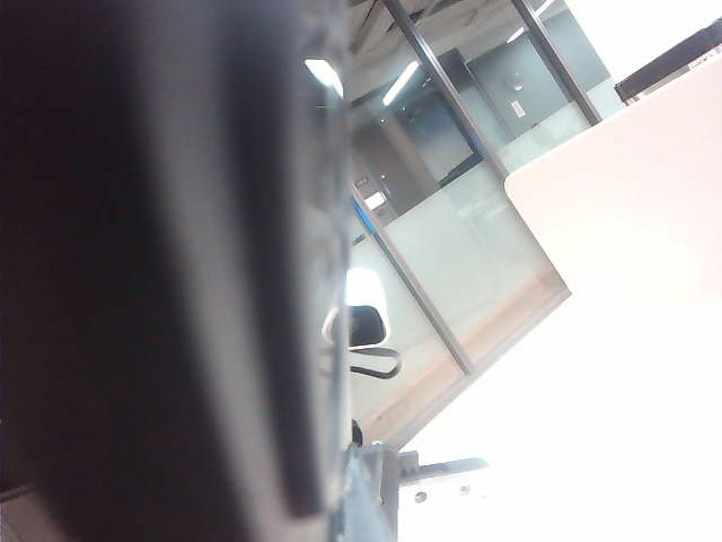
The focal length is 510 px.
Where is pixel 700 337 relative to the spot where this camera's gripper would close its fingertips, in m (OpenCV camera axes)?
(0.454, 0.053, 0.593)

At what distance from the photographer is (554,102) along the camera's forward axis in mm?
3814

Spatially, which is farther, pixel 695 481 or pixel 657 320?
pixel 657 320

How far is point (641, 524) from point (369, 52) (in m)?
3.529

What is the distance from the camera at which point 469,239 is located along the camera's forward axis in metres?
3.681

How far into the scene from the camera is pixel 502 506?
62.4cm

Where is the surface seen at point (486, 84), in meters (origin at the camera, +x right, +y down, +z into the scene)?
(0.863, -1.338, 3.722)

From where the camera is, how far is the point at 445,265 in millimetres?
3642

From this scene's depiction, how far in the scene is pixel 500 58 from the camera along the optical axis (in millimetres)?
3749

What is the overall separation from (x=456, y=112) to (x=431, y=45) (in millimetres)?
495

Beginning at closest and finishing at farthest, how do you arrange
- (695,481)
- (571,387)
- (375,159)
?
(695,481), (571,387), (375,159)

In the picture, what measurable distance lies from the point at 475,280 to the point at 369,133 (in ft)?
4.194

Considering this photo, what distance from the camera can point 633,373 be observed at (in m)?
0.706

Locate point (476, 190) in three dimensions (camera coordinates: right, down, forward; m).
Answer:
(0.786, -0.569, 3.694)

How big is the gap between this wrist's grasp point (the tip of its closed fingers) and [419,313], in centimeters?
351.8

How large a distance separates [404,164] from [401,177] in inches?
3.89

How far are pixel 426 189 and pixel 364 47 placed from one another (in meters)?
1.054

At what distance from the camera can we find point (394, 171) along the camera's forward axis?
3.575 m

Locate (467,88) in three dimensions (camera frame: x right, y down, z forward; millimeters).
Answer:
(719, -1296, 3692)

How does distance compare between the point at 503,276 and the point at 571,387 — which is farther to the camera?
the point at 503,276

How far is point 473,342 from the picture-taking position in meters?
3.647

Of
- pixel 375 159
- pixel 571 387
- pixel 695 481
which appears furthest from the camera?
pixel 375 159

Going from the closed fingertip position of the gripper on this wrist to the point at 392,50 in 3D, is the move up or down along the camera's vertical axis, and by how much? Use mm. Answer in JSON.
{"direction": "up", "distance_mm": 1559}

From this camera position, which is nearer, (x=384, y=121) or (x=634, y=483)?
(x=634, y=483)

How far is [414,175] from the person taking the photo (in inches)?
141.95

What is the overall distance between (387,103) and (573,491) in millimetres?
3309
